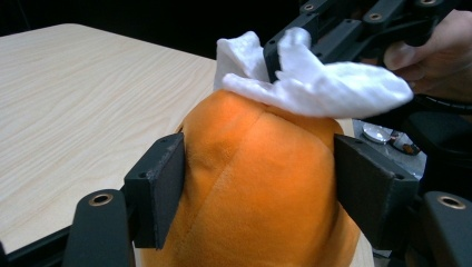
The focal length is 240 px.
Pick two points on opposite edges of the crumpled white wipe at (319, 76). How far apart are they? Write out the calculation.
Physical size ~ 9.7 cm
Endpoints: (217, 46), (406, 102)
Size in the image = sqrt((406 - 217)**2 + (102 - 46)**2) = 197 px
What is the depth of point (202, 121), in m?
0.094
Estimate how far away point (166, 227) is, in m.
0.077
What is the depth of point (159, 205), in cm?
7.2
